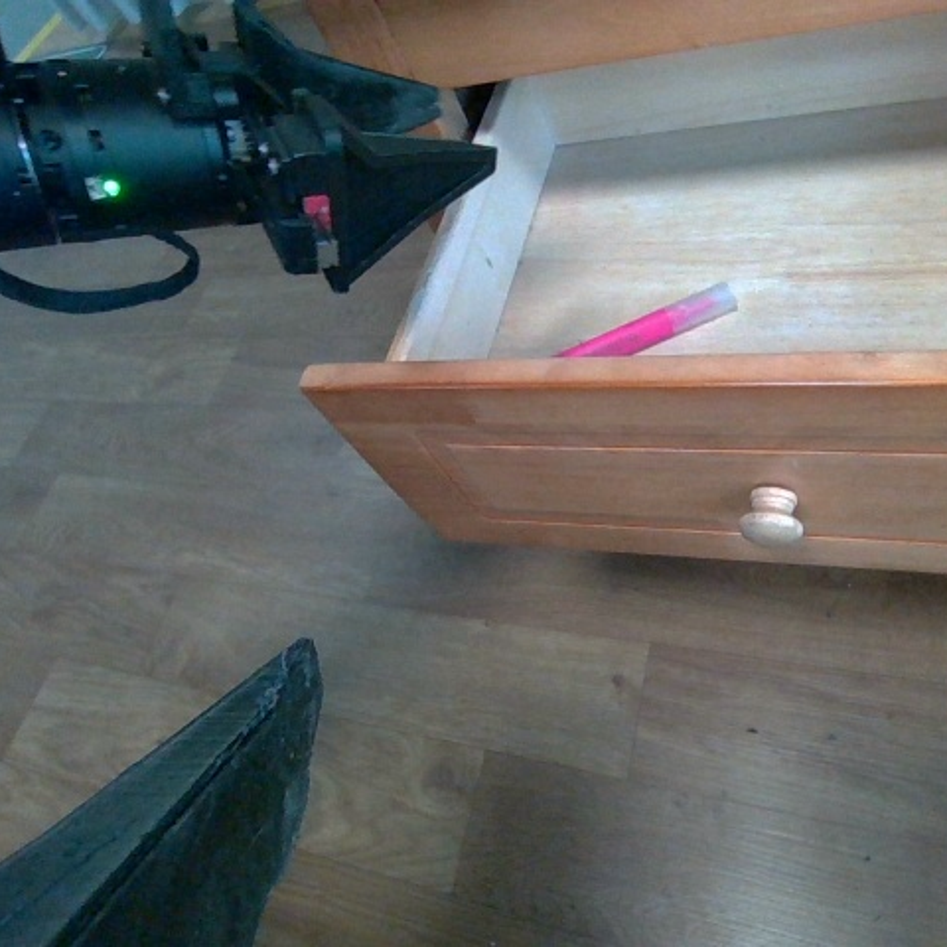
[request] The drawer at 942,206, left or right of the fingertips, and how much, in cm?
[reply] right by 18.7
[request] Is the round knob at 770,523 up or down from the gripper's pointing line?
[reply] down
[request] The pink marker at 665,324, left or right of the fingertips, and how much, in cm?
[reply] right by 4.4
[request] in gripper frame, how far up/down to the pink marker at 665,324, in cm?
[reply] down by 6.3
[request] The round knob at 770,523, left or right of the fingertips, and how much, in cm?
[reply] right by 6.9
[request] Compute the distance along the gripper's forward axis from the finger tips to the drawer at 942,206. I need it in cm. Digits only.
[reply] 34.8
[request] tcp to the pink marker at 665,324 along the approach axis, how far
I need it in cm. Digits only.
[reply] 32.0
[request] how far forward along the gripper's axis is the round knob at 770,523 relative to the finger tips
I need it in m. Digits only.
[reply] 0.175
